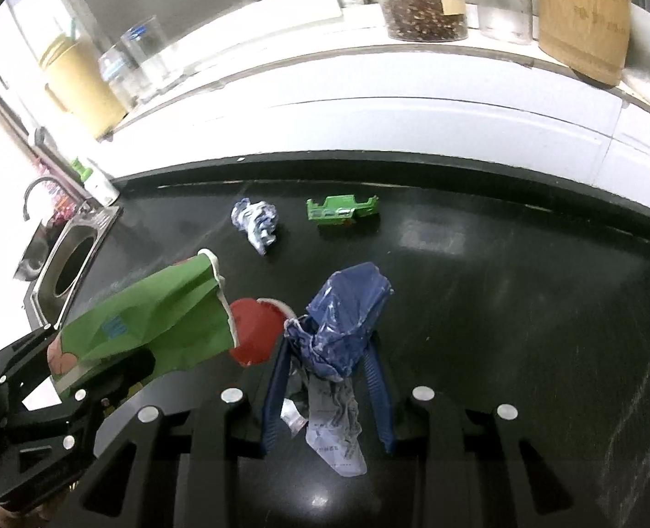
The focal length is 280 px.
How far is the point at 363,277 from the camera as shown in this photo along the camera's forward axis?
0.377 feet

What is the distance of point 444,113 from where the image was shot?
0.24m

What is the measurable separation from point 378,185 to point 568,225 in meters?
0.25

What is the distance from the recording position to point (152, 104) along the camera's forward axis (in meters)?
0.35

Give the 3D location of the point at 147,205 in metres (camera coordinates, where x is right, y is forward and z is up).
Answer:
(-0.385, 0.514, 0.129)

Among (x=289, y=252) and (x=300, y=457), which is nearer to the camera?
(x=300, y=457)

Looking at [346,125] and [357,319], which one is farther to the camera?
[346,125]

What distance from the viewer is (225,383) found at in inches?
10.27

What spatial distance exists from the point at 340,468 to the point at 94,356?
0.483ft

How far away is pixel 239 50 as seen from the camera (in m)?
0.31

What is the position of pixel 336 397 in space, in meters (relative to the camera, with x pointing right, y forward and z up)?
(0.005, 0.118, -0.060)

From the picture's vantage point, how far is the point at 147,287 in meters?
0.14

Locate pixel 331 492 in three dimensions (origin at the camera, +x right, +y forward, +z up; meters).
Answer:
(0.005, 0.181, -0.194)

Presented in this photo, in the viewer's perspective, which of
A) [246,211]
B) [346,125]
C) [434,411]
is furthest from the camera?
[246,211]

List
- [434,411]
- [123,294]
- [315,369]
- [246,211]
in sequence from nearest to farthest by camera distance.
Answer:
[434,411]
[315,369]
[123,294]
[246,211]

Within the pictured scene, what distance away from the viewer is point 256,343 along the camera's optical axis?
0.23m

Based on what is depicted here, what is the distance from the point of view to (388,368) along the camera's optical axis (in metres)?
0.09

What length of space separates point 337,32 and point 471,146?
20.9 cm

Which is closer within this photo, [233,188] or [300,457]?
[300,457]

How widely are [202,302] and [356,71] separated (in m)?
0.25

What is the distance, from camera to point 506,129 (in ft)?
0.72

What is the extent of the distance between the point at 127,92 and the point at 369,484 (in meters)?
0.70

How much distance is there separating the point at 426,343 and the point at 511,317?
0.288 feet
